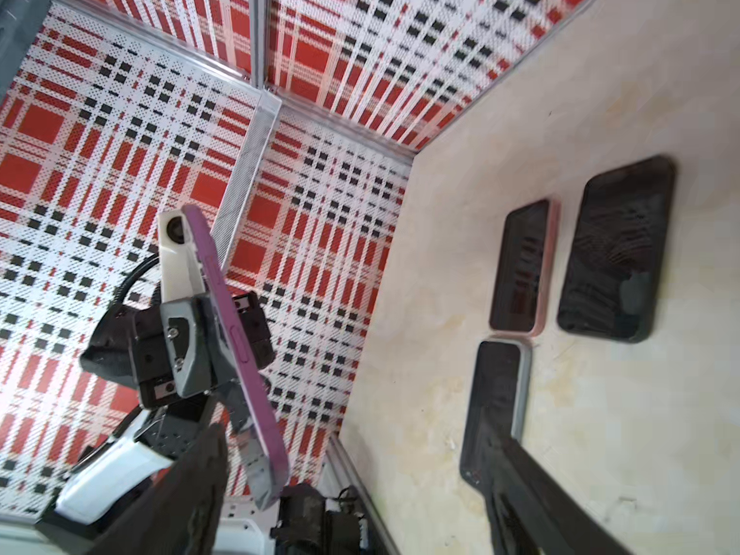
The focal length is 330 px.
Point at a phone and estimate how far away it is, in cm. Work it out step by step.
Pixel: (618, 246)
Endpoints: (602, 337), (630, 164)
Apparent span = √((630 − 602)² + (337 − 164)²) = 175 px
Actual span ≈ 14.7 cm
Depth = focal length × actual span / apparent span = 330 × 14.7 / 175 = 27.7 cm
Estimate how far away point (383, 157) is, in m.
0.951
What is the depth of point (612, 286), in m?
0.270
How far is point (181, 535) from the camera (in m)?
0.072
